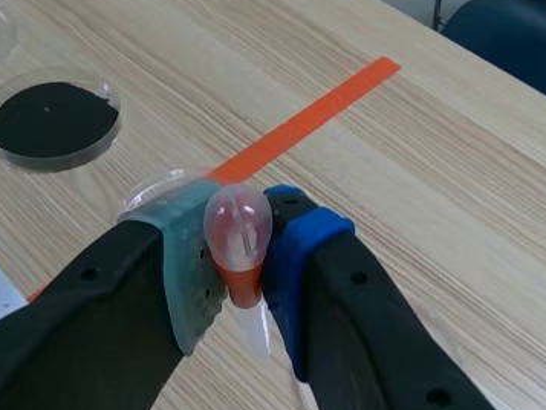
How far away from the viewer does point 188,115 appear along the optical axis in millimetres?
428

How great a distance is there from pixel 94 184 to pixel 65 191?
0.018m

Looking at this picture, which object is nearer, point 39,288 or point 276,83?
point 39,288

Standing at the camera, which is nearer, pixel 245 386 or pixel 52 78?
pixel 245 386

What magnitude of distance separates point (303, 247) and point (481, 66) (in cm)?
44.2

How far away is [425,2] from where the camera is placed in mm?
1144

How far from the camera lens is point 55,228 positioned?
364 mm

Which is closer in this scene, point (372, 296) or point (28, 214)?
point (372, 296)

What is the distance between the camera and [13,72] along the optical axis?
0.442 m

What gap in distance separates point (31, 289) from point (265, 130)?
0.184 metres

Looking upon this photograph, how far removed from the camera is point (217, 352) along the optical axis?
32.4 centimetres

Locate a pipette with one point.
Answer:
[234,224]

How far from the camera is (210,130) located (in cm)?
42.2

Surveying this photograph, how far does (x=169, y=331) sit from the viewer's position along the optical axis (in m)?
0.102

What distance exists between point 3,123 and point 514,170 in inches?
13.95

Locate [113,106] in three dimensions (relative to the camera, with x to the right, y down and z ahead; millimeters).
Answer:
(-112, -70, 426)

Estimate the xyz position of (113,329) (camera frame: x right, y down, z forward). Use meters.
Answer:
(-0.021, 0.017, 0.082)

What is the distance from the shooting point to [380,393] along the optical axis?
0.211ft
